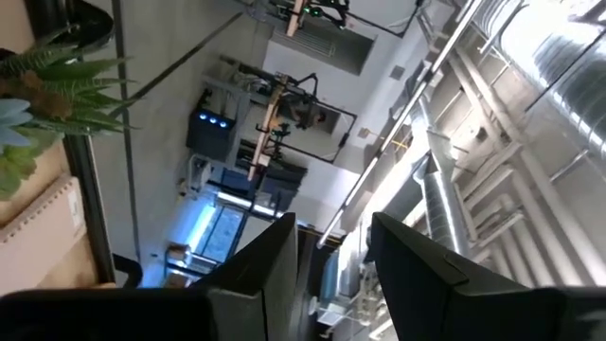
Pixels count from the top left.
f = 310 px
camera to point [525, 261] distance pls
2.21 m
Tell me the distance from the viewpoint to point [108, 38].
0.33 m
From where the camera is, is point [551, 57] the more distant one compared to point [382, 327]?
No
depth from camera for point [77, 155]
0.39 m
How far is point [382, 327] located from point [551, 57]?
3.49 m
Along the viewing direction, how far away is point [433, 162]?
3.08 m
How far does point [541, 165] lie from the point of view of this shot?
2.28 m
